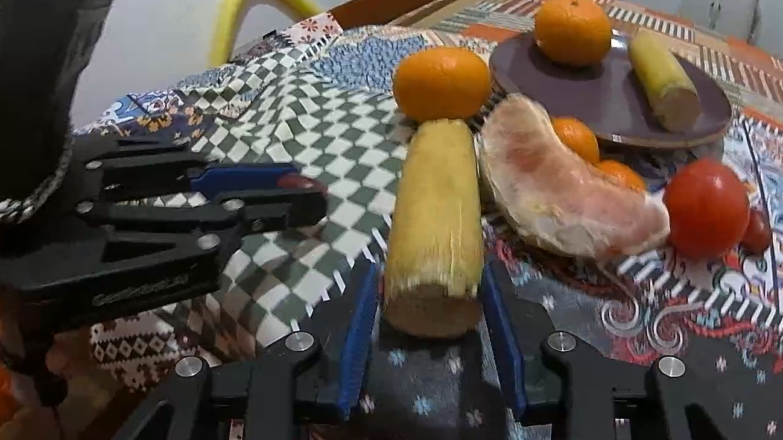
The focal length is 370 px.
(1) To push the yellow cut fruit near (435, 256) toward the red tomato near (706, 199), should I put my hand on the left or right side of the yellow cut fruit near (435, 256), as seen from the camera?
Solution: left
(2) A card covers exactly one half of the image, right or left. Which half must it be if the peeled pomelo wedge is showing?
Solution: left
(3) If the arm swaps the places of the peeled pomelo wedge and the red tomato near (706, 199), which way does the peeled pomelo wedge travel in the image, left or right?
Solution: right
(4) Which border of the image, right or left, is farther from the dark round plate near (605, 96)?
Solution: left
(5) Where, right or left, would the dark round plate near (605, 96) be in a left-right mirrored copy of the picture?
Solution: left
